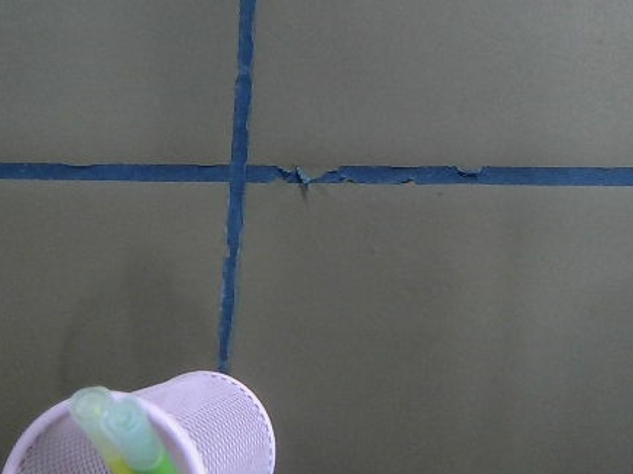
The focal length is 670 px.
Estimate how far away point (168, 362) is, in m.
0.370
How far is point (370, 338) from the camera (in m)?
0.357
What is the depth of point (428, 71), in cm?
37.7
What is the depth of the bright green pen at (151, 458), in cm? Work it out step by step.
Physical size ≈ 1.5 cm
Edges: (133, 469), (166, 450)
Size in pixels = sqrt((166 - 133)^2 + (469 - 450)^2) = 38 px
Depth = focal length * physical size / size in pixels = 670 * 1.5 / 38 = 26.4 cm
